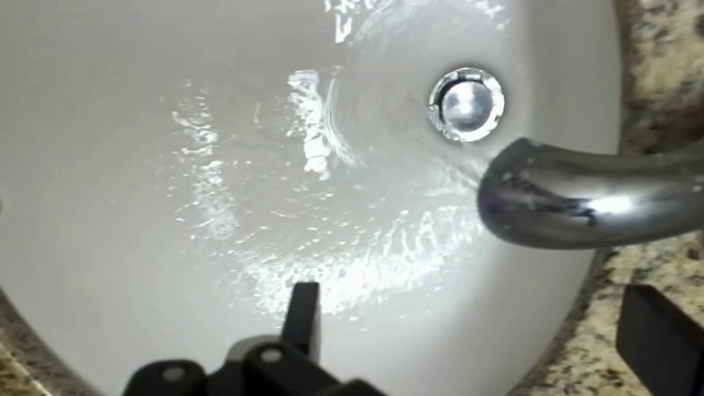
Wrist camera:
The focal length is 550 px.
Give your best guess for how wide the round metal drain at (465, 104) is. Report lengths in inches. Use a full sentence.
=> From the image, the width of the round metal drain at (465, 104) is estimated at 2.1 in.
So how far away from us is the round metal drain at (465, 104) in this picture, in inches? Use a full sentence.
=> From the lens, the round metal drain at (465, 104) is about 15.7 in away.
